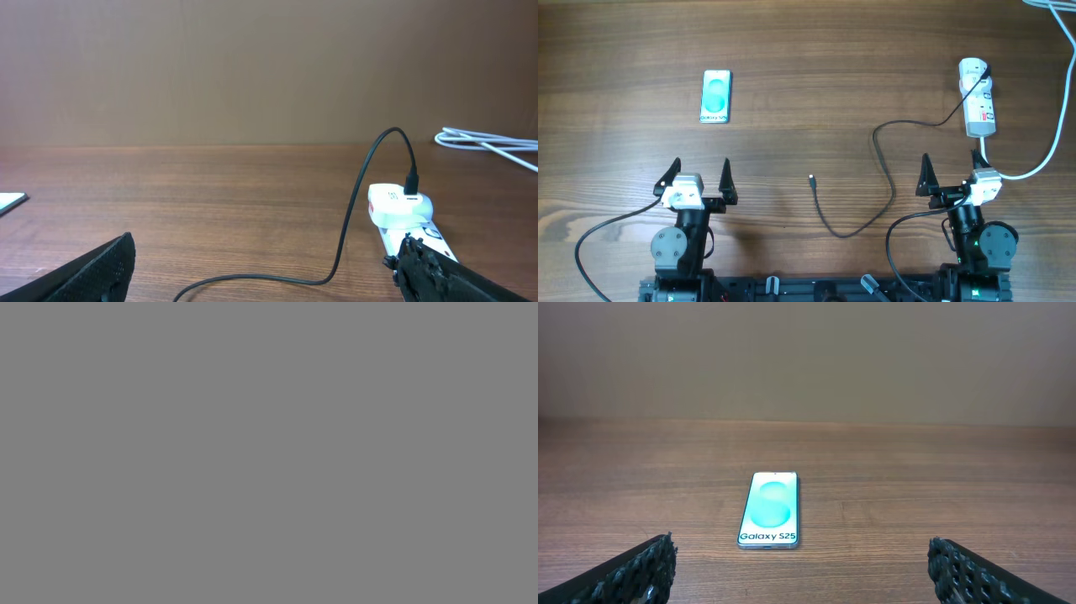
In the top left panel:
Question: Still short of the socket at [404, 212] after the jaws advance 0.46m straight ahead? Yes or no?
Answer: no

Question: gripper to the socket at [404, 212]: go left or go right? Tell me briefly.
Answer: Horizontally, the socket at [404, 212] is offset from the gripper to the right.

